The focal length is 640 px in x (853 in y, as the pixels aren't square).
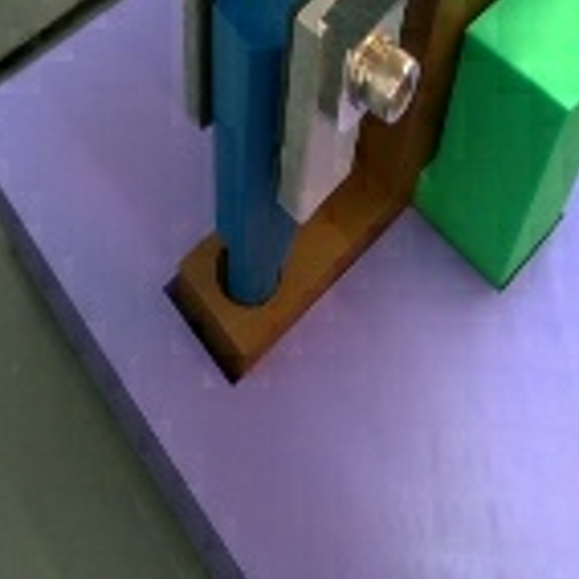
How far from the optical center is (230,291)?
0.591ft

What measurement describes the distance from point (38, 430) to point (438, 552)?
0.477ft

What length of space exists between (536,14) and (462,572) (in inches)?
4.16

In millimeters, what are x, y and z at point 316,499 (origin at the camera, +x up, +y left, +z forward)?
(-40, -6, 166)

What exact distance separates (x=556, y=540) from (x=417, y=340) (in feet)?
0.17

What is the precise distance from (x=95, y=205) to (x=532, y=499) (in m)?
0.14

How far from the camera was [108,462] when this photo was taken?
0.23m

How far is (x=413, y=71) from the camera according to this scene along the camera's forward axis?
112mm

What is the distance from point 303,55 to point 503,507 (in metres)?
0.10

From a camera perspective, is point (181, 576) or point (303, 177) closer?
point (303, 177)

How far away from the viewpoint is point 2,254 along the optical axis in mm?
263

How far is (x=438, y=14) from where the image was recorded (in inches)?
5.95

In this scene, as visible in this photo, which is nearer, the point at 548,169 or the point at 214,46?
the point at 214,46

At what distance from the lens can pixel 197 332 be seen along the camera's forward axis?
0.633 ft

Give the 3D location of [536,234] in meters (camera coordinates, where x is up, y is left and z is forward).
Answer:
(0.012, -0.072, 0.194)

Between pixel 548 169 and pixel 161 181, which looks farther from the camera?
pixel 161 181

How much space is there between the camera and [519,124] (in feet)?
0.54

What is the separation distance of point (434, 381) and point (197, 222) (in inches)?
3.19

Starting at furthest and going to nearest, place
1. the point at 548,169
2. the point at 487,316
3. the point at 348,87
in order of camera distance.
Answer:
1. the point at 487,316
2. the point at 548,169
3. the point at 348,87

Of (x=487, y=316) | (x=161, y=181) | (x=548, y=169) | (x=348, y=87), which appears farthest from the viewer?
(x=161, y=181)

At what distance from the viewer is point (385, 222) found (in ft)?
0.66

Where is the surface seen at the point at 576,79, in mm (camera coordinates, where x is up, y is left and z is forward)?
(37, -68, 156)

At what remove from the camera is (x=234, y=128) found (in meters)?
0.14
